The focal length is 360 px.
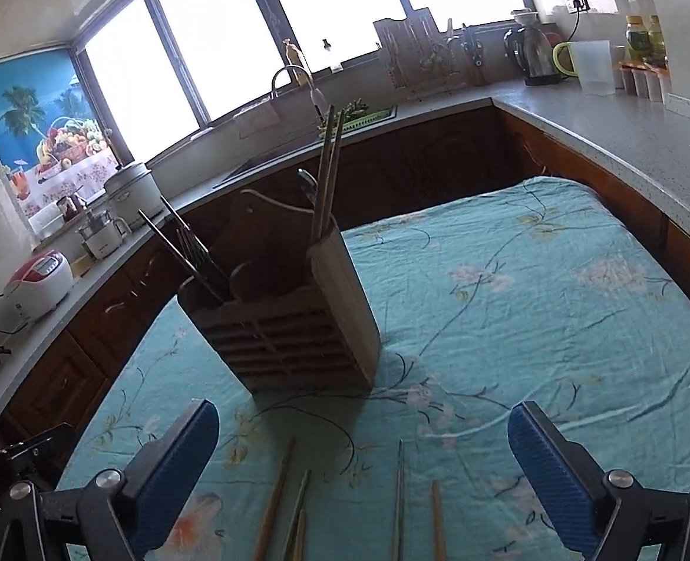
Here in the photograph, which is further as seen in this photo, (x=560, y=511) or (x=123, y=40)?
(x=123, y=40)

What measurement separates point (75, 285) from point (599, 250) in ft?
5.11

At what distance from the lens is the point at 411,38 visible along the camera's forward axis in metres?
1.22

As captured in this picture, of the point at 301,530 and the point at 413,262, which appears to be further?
the point at 413,262

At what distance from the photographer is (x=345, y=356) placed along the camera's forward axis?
28.1 centimetres

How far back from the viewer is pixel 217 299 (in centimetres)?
31.0

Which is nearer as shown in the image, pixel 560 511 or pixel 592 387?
pixel 560 511

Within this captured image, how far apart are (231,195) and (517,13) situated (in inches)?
61.21

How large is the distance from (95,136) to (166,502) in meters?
2.47

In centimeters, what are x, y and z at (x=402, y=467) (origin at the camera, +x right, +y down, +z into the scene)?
(3.9, 12.8, 22.4)

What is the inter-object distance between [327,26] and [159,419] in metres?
1.81

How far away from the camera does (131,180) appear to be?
4.663ft

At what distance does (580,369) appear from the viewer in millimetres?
222

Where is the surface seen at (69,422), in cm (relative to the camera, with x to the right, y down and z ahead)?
(-83.9, 41.3, 79.5)

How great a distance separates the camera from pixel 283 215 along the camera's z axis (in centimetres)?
29.1

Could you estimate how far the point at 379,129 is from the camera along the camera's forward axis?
3.639 ft

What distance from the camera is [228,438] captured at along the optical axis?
30.6 centimetres

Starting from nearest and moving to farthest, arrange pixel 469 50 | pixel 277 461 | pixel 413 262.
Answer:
pixel 277 461
pixel 413 262
pixel 469 50

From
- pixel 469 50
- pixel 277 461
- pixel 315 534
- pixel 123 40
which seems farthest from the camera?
pixel 123 40

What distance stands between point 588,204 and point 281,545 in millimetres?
503

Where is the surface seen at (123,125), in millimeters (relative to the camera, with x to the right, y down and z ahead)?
(-1434, -1015, 1865)

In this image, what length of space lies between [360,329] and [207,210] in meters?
1.23

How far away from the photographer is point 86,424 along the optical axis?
33.50 inches
